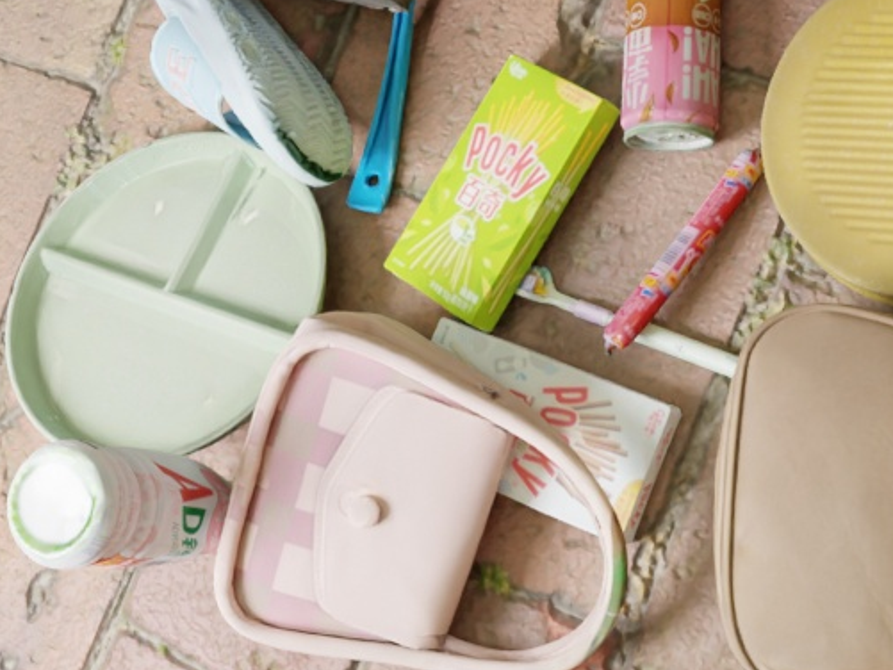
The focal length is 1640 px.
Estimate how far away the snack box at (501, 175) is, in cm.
99.5
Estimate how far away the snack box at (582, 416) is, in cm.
96.9
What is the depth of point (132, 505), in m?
0.912
